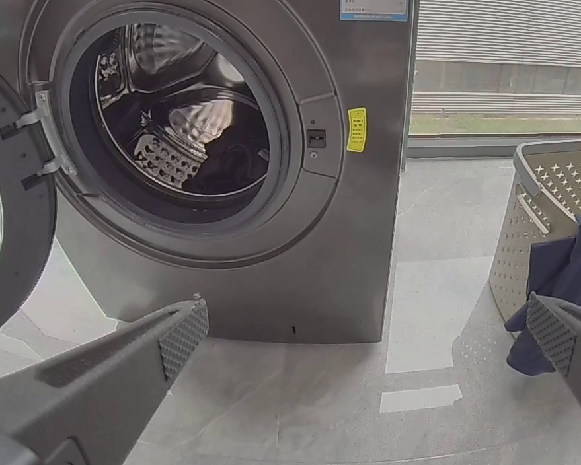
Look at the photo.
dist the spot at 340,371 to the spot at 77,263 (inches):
20.8
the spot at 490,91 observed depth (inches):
39.9
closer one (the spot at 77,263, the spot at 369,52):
spot at 369,52
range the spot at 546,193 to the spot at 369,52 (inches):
14.2
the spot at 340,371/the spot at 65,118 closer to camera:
spot at 65,118
